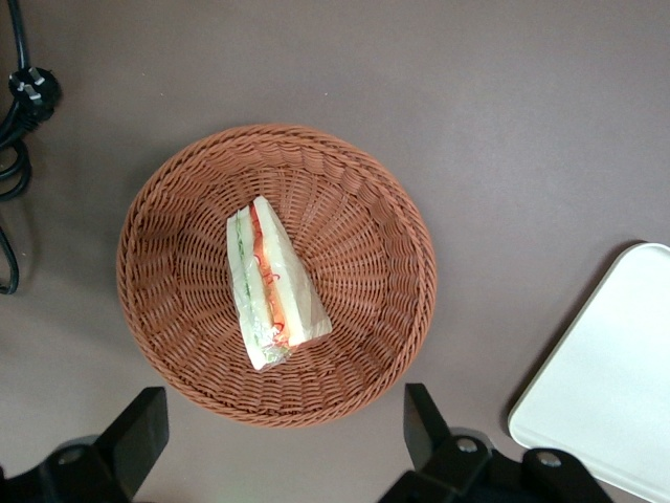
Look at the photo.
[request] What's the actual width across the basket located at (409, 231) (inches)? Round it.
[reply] 11 in.
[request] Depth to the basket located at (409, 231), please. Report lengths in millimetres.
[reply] 350 mm.
